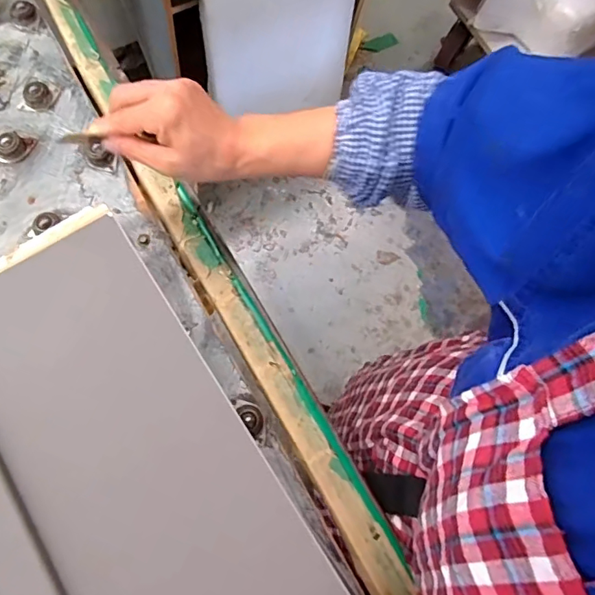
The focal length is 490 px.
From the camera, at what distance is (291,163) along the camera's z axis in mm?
384

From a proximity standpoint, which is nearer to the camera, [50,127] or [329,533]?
[329,533]

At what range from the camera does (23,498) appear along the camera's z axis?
0.308 meters

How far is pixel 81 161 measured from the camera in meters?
0.470

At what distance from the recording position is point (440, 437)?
310 millimetres

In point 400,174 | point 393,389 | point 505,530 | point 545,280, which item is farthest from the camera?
point 393,389

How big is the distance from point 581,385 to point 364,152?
0.219 meters

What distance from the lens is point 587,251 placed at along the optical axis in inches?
9.91

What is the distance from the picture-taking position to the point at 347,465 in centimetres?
44.8

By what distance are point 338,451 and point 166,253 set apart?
24.1 cm

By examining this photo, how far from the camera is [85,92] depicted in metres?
0.493

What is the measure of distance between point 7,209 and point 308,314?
973 mm

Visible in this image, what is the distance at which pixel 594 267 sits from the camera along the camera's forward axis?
24.9cm

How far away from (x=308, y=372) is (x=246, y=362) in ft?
2.919

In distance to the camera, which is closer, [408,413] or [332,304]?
[408,413]

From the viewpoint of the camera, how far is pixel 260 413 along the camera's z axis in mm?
431

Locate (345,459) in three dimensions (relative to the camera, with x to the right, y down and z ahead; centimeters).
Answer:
(4.0, 14.2, 45.0)

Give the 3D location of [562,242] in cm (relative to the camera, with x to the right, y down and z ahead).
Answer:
(13.2, -2.9, 26.4)

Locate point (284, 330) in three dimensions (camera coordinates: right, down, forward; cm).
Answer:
(-4.0, 8.6, 133.8)

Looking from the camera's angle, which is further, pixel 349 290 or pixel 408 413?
pixel 349 290

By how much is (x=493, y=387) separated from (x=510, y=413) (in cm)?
1.5

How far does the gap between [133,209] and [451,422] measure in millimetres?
339

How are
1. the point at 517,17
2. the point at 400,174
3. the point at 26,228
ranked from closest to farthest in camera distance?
the point at 400,174 → the point at 26,228 → the point at 517,17
